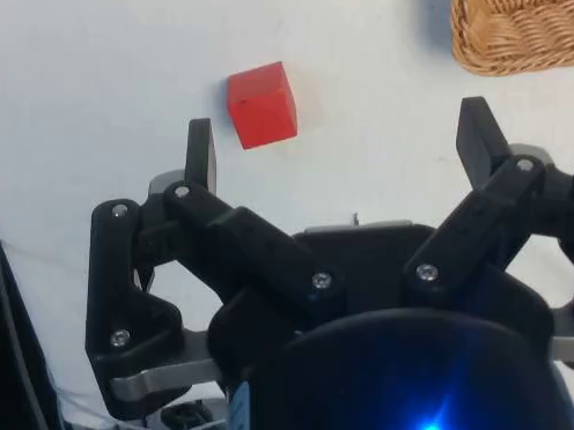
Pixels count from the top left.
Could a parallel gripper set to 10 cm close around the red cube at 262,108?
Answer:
yes
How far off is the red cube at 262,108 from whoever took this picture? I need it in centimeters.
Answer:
Depth: 58.7 cm.
